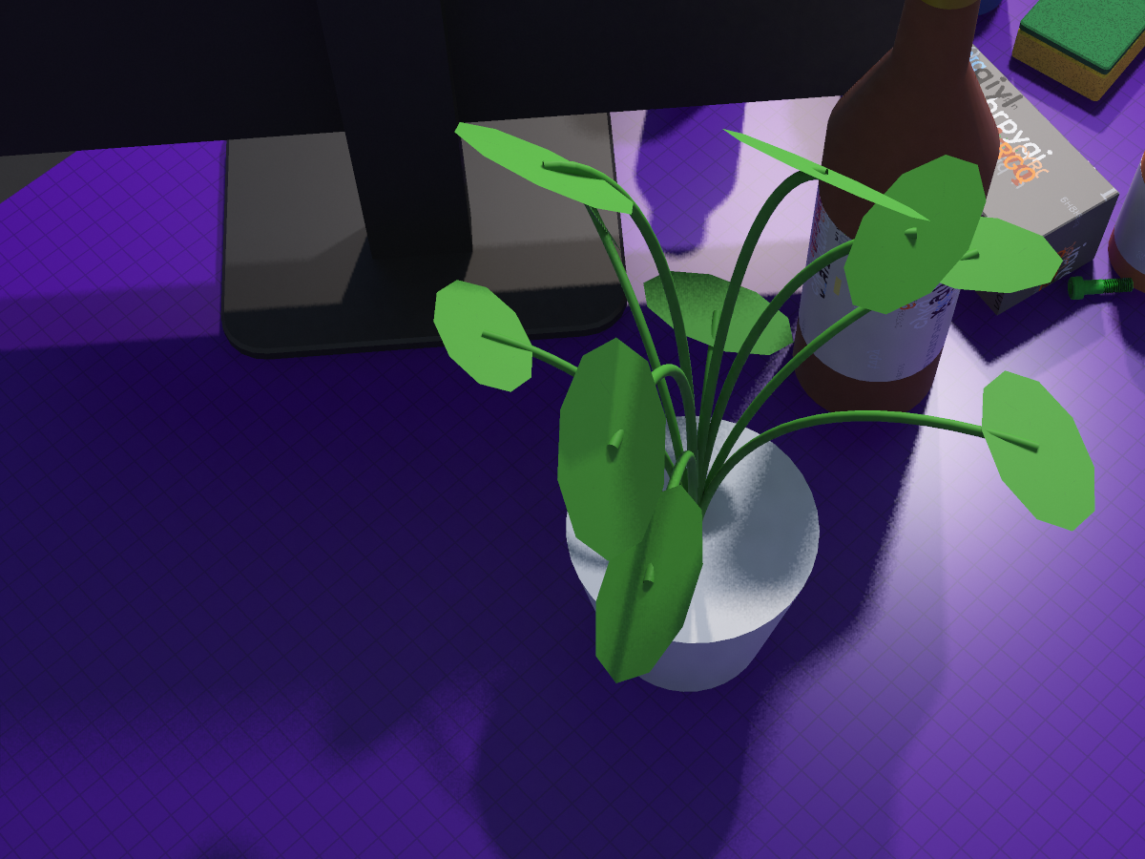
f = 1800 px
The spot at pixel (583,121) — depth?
40.3 inches.

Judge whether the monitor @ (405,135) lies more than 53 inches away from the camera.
No.

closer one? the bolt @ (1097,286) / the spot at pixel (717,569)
The spot at pixel (717,569).

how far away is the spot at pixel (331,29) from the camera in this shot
32.3 inches.

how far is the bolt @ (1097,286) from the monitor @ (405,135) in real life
14.8 inches.

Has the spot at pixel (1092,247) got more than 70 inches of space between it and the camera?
No.

